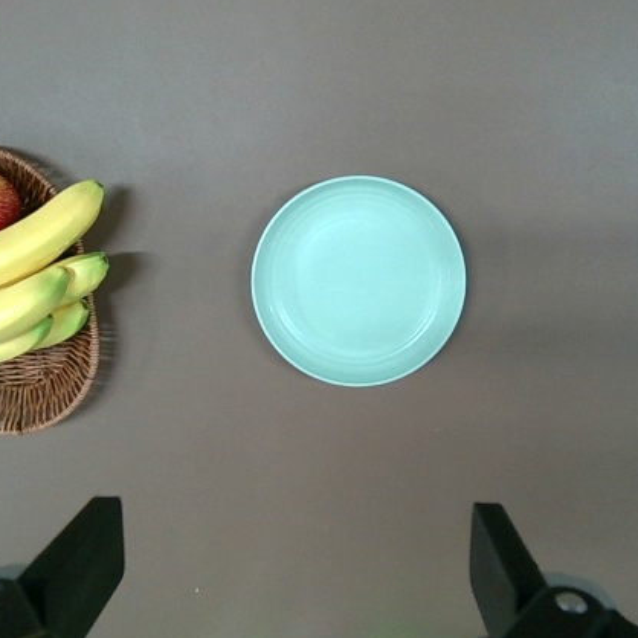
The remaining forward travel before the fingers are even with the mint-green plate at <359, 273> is 412 millimeters.
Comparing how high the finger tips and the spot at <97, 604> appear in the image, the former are higher.
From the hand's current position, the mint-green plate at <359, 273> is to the right.
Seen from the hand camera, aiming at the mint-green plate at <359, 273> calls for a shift up.
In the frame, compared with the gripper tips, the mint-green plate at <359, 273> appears higher.
